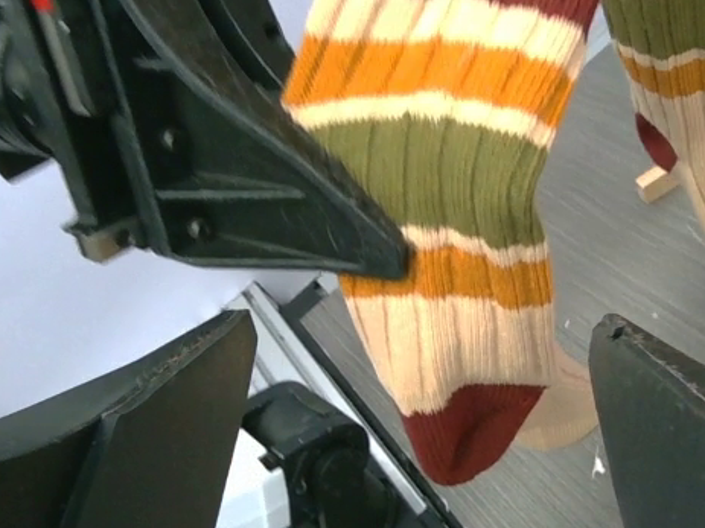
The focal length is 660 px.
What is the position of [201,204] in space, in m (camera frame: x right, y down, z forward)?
(-0.047, -0.019, 0.216)

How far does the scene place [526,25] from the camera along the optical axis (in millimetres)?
159

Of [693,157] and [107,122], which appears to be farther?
[693,157]

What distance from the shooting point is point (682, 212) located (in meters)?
0.53

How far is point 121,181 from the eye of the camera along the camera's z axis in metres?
0.21

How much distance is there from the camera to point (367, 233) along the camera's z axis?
0.19m

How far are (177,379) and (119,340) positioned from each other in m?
0.63

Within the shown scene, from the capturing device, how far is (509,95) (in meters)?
0.16

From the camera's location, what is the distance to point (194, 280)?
2.348 feet

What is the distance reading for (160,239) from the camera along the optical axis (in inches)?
8.43

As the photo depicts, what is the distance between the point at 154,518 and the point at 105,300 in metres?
0.61

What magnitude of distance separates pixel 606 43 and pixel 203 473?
2.357ft

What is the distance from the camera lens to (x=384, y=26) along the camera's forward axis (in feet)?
0.57

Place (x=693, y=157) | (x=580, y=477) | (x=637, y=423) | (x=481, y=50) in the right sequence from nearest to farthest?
(x=637, y=423)
(x=481, y=50)
(x=693, y=157)
(x=580, y=477)

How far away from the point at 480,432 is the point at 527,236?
69mm

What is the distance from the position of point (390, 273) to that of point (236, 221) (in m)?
0.06

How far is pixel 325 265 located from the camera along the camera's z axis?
0.652 ft

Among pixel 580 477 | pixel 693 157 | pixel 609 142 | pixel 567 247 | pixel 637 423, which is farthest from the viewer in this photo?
pixel 609 142

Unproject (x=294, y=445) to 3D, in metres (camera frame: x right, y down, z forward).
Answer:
(-0.033, 0.108, 0.401)

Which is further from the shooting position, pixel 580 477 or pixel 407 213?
pixel 580 477

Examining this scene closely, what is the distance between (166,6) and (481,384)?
13.8 centimetres

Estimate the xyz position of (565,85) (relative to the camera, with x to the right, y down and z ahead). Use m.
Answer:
(0.054, -0.045, 0.159)

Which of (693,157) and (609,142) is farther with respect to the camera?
(609,142)
